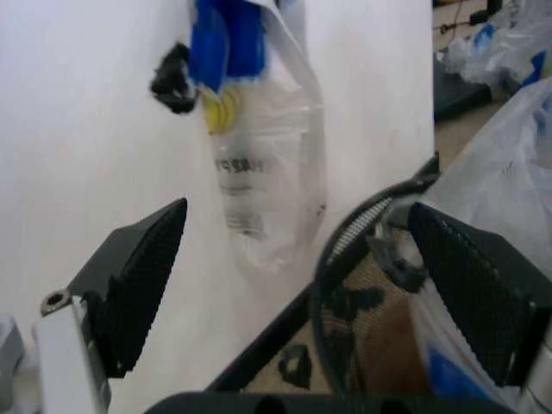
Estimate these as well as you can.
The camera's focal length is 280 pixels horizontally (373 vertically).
whats closer to the camera pixel (102, 143) or pixel (375, 327)
It looks like pixel (102, 143) is nearer.

whats closer to the camera pixel (250, 258) or pixel (40, 181)
It looks like pixel (40, 181) is nearer.

whats closer to the camera pixel (371, 52) or pixel (388, 379)
It looks like pixel (388, 379) is nearer.

If I'm looking through this camera, how far away is pixel (298, 29)?
43.2cm or so.

